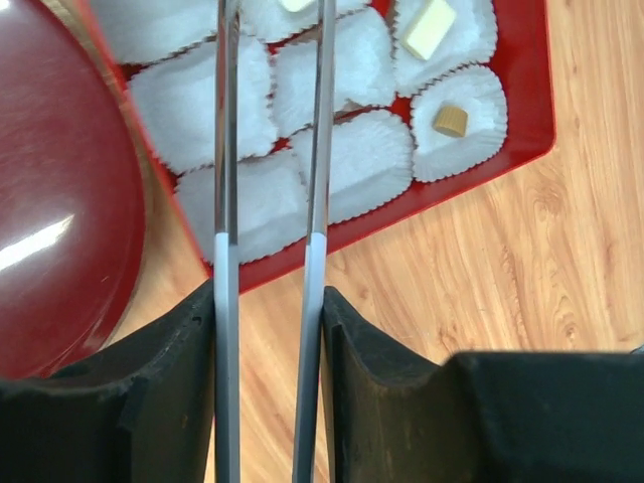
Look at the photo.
To slide the red lid at x=5, y=218 away from the centre of the photo, which side of it should I push, right or left?
right
With the camera turning leftward, would whatever is at the centre of the current view leave the shot later or earlier than the red tray at x=518, y=64?
later
I want to add a text label beside the red lid at x=5, y=218 on its side facing the gripper. Should it go to the right or left of the red lid at x=5, y=218?
right
